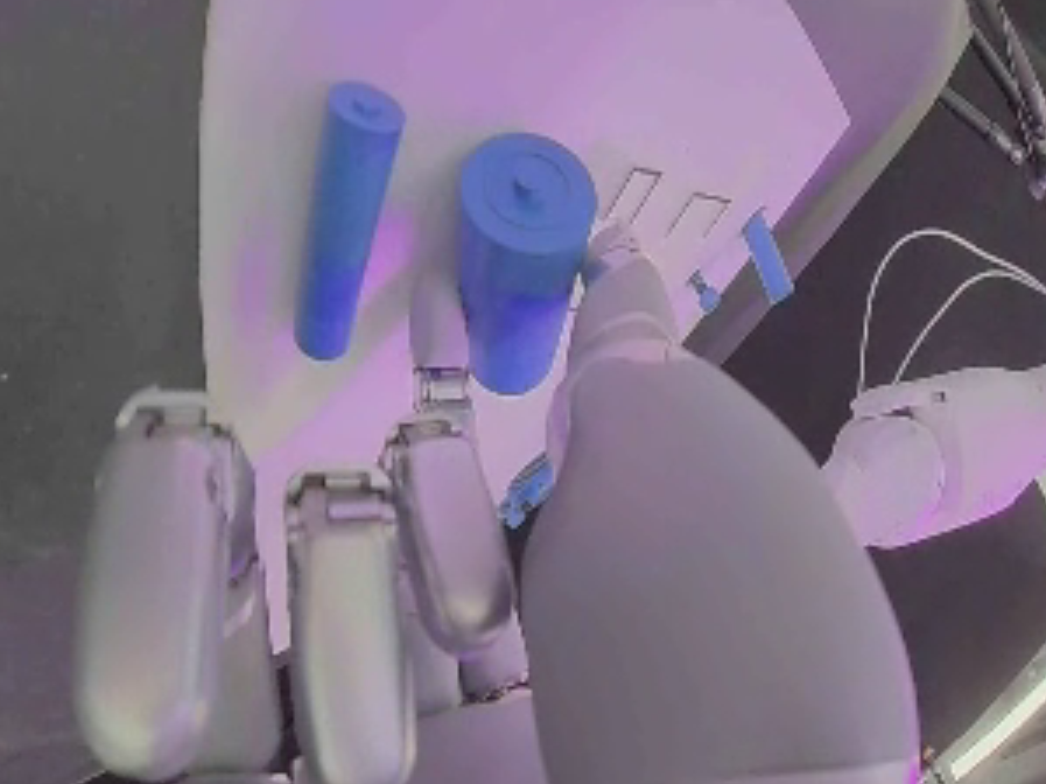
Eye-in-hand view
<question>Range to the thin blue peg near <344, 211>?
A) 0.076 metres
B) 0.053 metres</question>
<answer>A)</answer>
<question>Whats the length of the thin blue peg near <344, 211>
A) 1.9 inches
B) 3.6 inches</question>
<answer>A)</answer>
